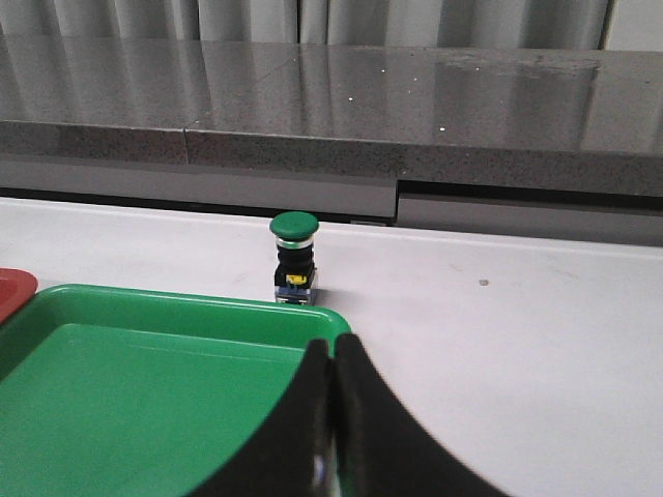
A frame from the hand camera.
The sideways correction needed to align the end effector with the green button is 0.030 meters left.
Lining the jaws up with the green tray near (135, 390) requires a translation of 0.134 meters left and 0.147 meters down.
Along the gripper's pointing direction, the green button lies ahead of the fingertips by 0.274 meters.
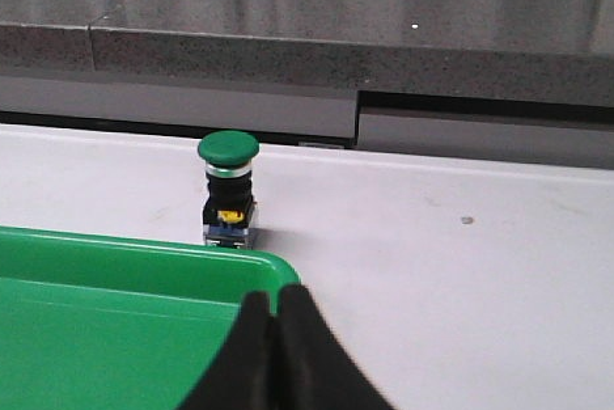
The sideways correction needed to align the end effector with the green button is 0.030 meters left.
Lining the jaws up with the green tray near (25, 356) requires a translation of 0.134 meters left and 0.148 meters down.
Along the gripper's pointing direction, the green button lies ahead of the fingertips by 0.271 meters.
